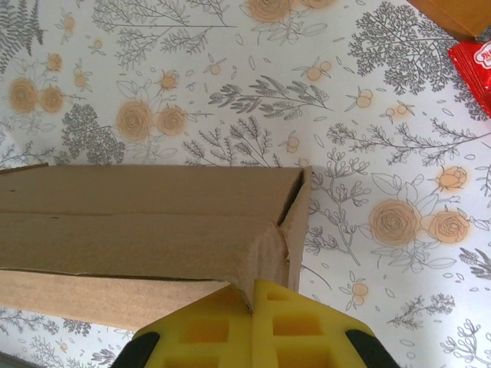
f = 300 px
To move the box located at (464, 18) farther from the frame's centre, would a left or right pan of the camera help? left
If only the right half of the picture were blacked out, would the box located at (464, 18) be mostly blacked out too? yes
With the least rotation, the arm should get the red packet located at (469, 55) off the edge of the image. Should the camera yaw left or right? left
